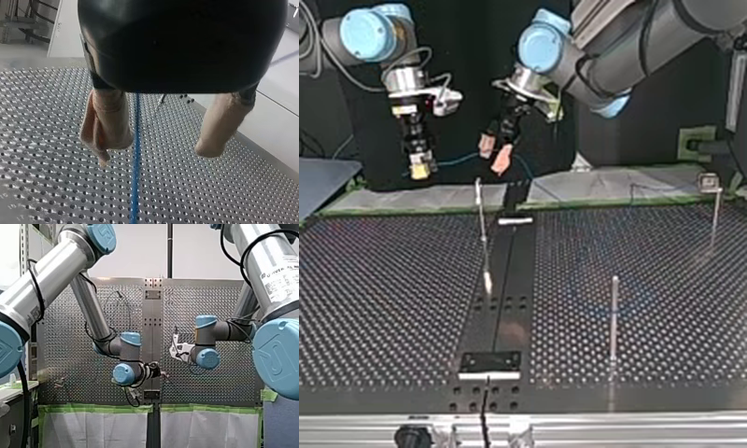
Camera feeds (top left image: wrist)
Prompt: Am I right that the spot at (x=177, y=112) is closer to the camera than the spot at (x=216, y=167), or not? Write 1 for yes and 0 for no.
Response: 0

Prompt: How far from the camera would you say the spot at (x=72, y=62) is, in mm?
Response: 782 mm

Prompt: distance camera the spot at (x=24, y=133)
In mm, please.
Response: 476 mm

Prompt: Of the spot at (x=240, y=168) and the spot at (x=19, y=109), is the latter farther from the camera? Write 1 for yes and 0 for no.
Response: 0

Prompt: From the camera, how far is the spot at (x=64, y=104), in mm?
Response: 598 mm

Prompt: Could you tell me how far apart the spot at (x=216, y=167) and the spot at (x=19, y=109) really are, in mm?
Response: 423 mm

